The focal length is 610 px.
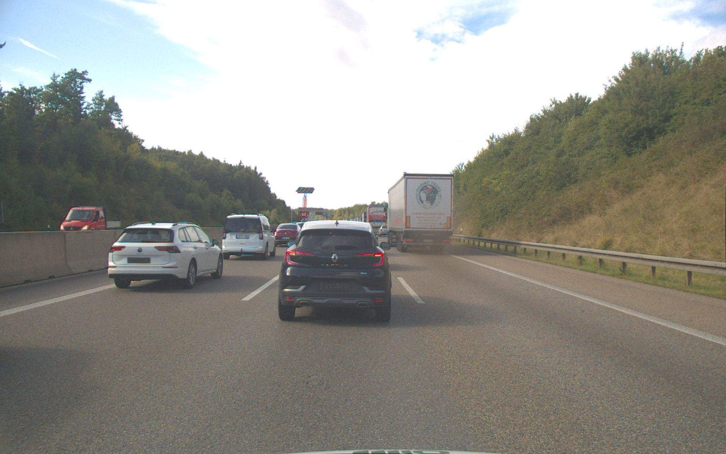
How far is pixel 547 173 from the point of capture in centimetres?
5570

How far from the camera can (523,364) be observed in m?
6.79

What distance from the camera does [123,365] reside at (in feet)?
21.2

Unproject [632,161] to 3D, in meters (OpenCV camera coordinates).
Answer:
(17.65, -3.95, 40.83)

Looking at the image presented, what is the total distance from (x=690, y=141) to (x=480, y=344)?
35034 mm

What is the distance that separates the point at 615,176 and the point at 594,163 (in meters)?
11.3

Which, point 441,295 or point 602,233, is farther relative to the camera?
point 602,233

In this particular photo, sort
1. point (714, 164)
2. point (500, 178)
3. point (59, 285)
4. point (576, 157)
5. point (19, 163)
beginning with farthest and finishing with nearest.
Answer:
point (500, 178) → point (19, 163) → point (576, 157) → point (714, 164) → point (59, 285)

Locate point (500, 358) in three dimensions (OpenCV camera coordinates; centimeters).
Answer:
(154, 151, 717)

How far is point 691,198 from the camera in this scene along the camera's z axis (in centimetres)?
2876

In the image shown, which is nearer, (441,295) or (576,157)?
(441,295)

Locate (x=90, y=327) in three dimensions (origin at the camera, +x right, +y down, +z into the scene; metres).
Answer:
(-4.09, 1.45, 8.95)

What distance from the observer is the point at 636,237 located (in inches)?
1069

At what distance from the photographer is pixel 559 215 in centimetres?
3915

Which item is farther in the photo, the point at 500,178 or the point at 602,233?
the point at 500,178

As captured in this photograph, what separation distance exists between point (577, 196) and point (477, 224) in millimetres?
23200

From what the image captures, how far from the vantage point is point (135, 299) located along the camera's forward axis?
12.3m

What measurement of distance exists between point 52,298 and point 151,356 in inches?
248

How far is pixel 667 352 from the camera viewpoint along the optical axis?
7.47 metres

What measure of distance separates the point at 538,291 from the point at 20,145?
72080mm

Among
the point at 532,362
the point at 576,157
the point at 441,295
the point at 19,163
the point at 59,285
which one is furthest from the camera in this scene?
the point at 19,163

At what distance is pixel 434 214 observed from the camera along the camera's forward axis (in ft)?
103

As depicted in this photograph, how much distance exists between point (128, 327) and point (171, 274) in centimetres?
443
